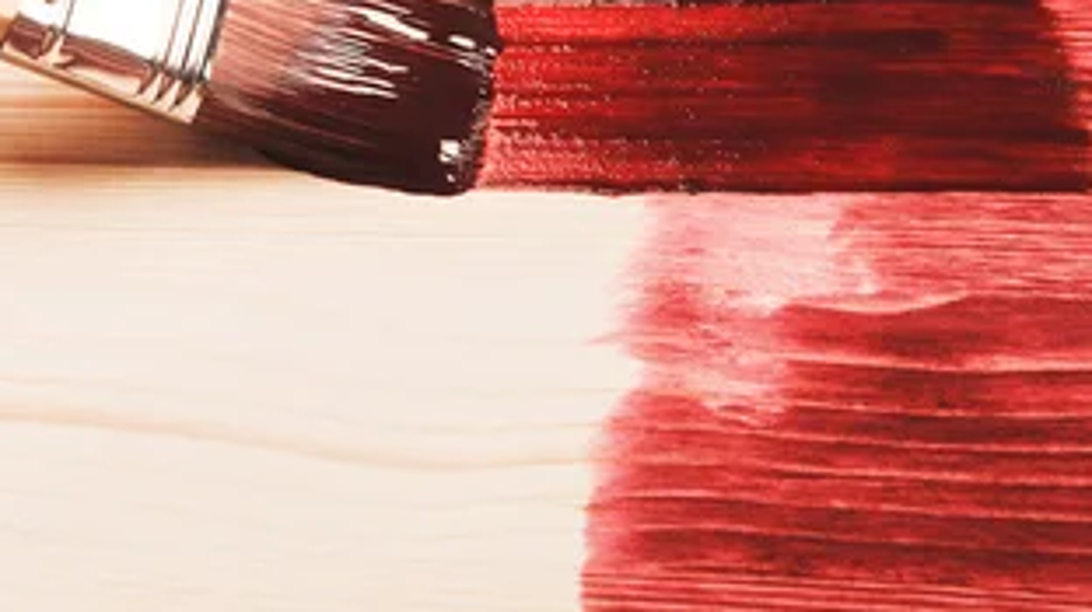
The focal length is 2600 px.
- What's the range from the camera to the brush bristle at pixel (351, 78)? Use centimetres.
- Roughly 41.1 centimetres.
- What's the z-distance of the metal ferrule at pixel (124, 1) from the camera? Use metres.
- Close to 0.398 metres.
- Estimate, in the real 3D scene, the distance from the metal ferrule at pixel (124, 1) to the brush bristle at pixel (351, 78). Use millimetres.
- It comes to 39 millimetres.
